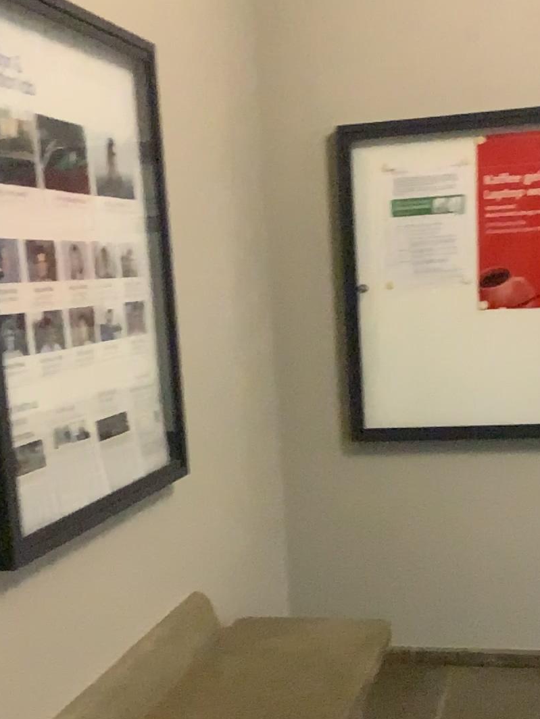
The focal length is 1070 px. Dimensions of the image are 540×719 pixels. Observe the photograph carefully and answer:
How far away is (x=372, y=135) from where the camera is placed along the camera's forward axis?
387cm

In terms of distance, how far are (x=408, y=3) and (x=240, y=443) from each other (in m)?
1.62

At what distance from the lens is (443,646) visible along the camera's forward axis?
3.98 m

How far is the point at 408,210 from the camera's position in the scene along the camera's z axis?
12.7 ft

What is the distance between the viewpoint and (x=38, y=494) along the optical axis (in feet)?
7.29

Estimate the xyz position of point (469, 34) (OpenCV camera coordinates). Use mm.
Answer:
(682, -1109, 3759)

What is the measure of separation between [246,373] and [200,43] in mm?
1079

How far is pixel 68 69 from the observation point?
2.44 metres

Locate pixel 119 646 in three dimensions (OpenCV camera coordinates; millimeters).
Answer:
(-367, 697, 2577)

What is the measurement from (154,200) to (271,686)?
51.1 inches

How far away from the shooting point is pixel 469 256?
3.82 m

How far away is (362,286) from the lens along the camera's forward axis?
3.93 m

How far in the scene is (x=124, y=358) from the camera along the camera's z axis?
2.67 meters

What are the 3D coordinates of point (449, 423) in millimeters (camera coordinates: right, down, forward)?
(654, 234, 3899)

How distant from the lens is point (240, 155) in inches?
147
